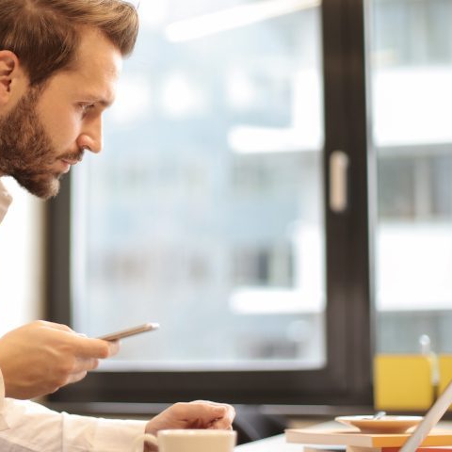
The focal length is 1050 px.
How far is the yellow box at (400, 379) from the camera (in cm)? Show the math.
Edge pixels: (373, 383), (434, 383)
Real size ≈ 14.9 cm
Size in pixels = 434 - 373 = 61 px
Depth = focal length × real size / size in pixels = 1050 × 14.9 / 61 = 256.5 cm
